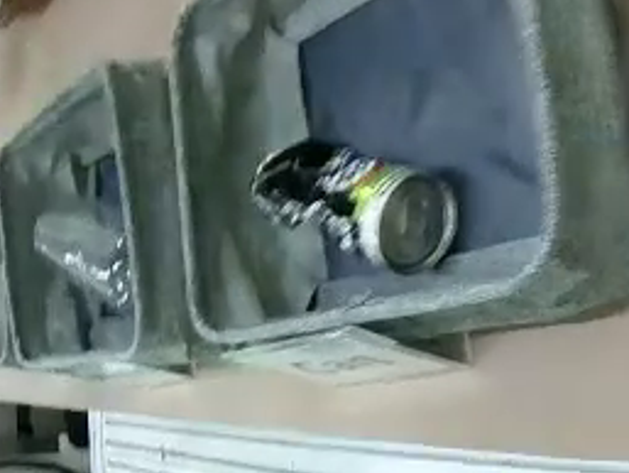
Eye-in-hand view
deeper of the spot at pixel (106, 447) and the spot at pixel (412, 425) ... The spot at pixel (106, 447).
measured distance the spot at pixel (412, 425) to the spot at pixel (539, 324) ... 108 mm.
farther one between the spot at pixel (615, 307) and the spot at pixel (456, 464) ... The spot at pixel (456, 464).
